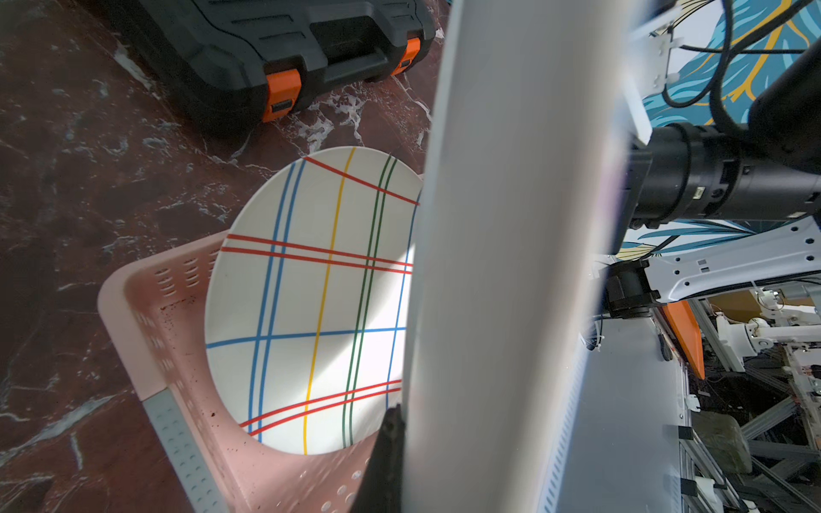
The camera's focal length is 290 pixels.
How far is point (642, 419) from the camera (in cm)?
61.6
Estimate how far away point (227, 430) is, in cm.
22.4
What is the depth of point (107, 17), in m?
0.256
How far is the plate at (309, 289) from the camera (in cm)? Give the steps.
True size ≈ 22.3 cm
Edge pixels: (293, 453), (323, 150)
Size in the image = sqrt((323 - 293)^2 + (453 - 150)^2) = 304 px
Depth = focal length * true size / size in the image = 290 * 22.3 / 304 = 21.3 cm
